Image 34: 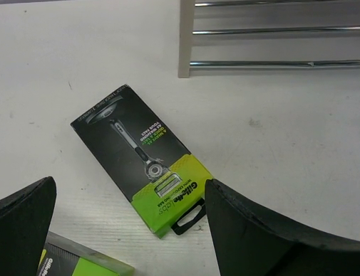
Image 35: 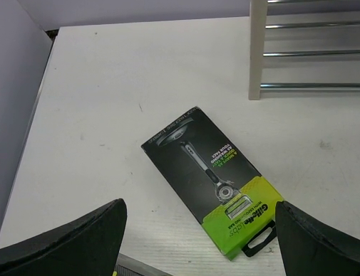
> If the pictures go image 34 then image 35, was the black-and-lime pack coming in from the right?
No
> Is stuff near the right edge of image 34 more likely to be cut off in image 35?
Yes
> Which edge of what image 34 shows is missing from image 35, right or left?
Right
